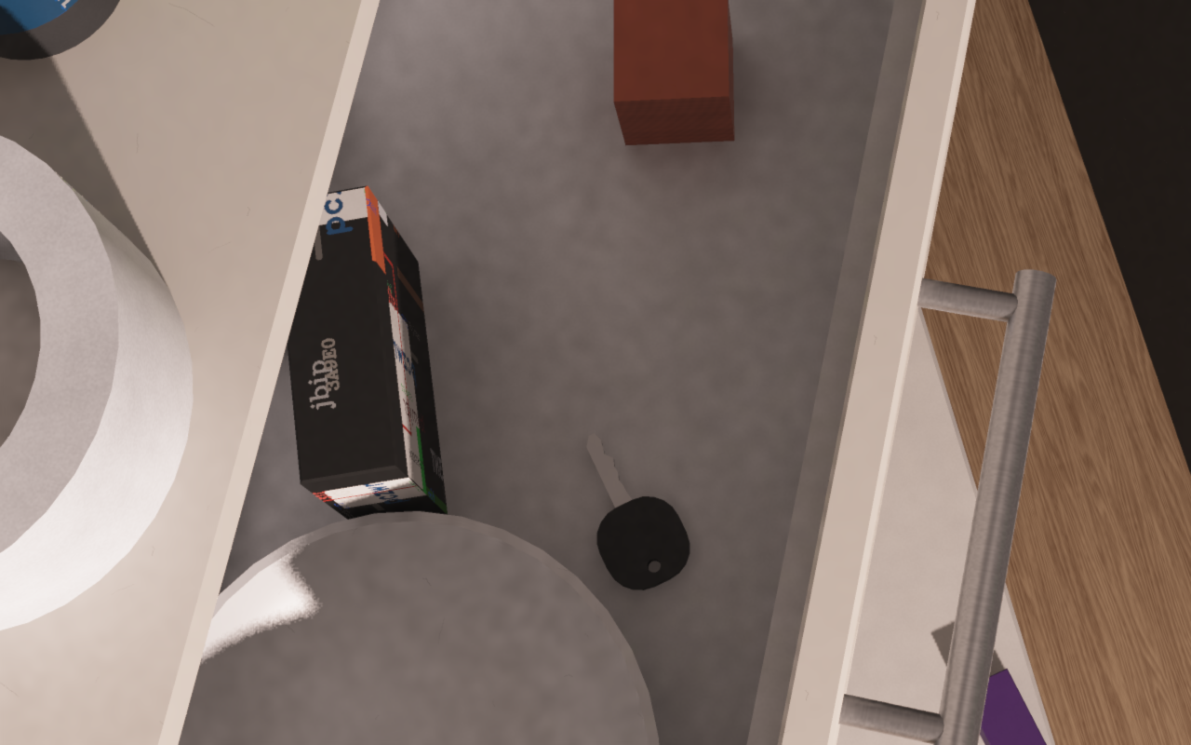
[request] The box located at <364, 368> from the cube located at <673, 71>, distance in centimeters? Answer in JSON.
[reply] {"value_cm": 13.5}
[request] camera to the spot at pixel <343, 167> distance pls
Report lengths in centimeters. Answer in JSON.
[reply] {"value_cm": 59.9}
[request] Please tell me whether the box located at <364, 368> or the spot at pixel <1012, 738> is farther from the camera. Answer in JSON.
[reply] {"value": "spot at pixel <1012, 738>"}
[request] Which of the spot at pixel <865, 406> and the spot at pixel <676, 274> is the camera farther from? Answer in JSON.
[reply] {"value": "spot at pixel <676, 274>"}
